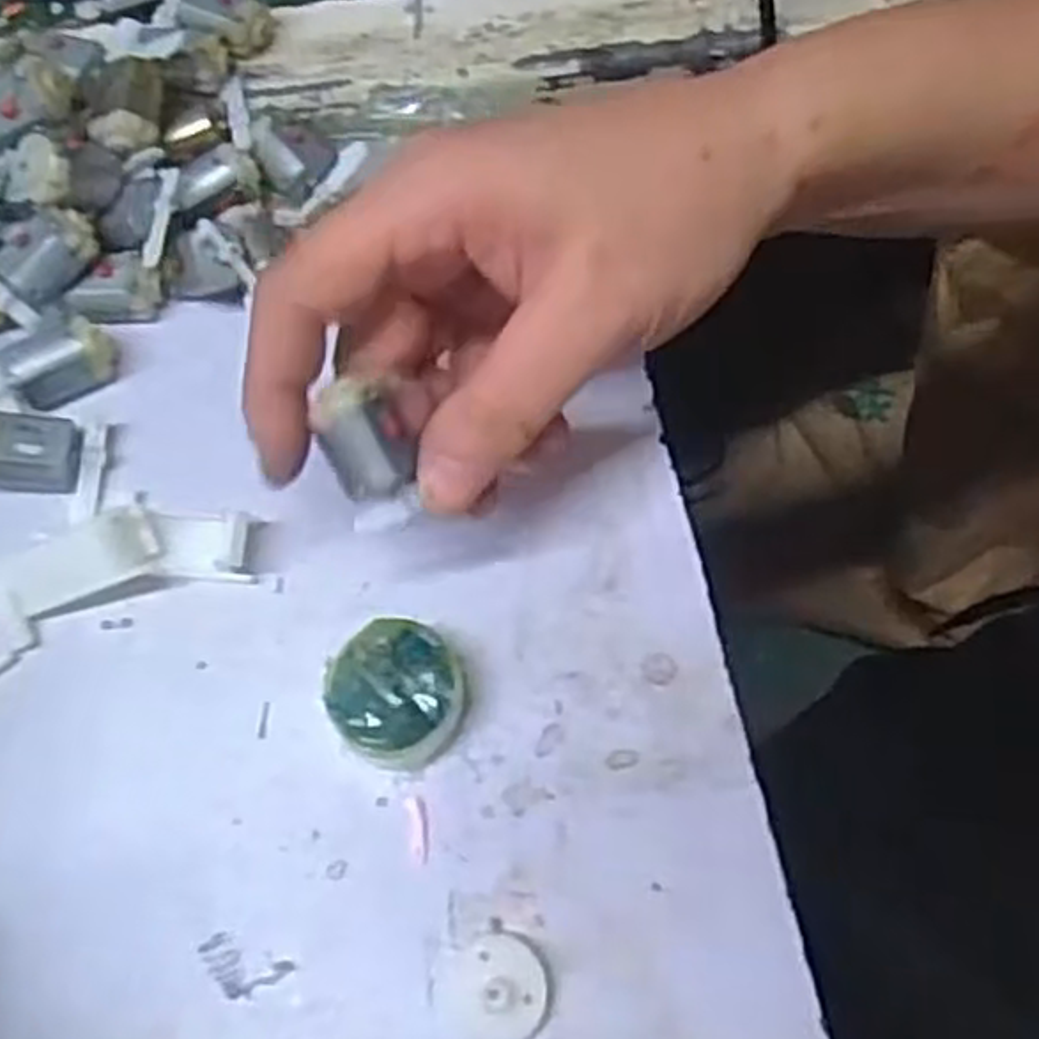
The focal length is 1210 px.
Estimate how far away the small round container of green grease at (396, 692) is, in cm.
30.2
